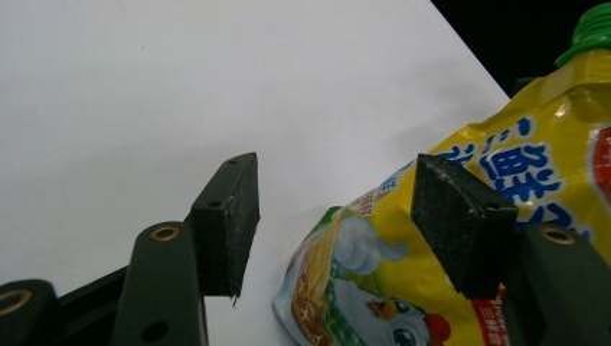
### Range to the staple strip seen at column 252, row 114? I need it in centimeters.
not in the image

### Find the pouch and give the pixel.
column 505, row 179

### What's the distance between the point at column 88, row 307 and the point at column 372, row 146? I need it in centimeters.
27.3 centimetres

